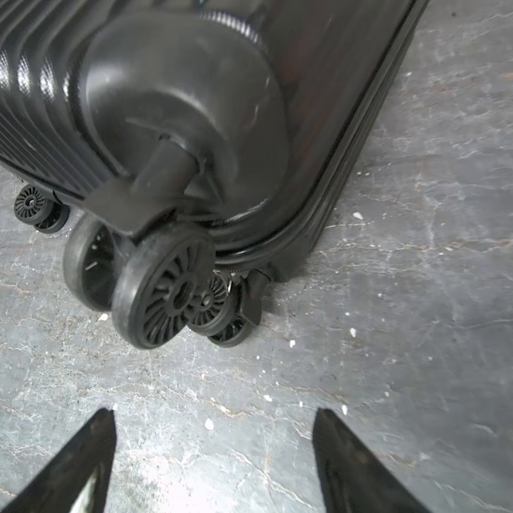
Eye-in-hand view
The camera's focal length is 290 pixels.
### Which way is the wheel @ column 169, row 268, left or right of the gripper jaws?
left

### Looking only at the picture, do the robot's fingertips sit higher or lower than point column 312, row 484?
higher

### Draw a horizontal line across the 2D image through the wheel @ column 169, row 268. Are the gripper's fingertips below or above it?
below

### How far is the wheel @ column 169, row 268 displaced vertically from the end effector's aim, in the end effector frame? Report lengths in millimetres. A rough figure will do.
38 mm up

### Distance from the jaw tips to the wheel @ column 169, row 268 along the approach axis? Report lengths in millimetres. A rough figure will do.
about 28 mm

